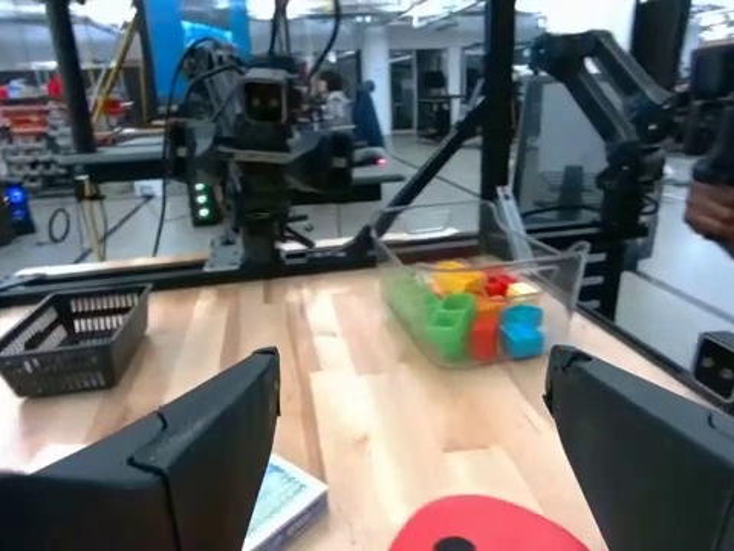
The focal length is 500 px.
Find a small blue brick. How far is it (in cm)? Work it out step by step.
Position in the image: (522, 337)
Endpoints: (503, 341), (543, 341)
Span in pixels = 543 − 503 = 40 px
True span ≈ 3.9 cm
Depth = focal length × true span ÷ span in pixels = 500 × 3.9 ÷ 40 = 48.8 cm
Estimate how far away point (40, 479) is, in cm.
3.9
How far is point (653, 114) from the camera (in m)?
0.758
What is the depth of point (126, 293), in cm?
58.1
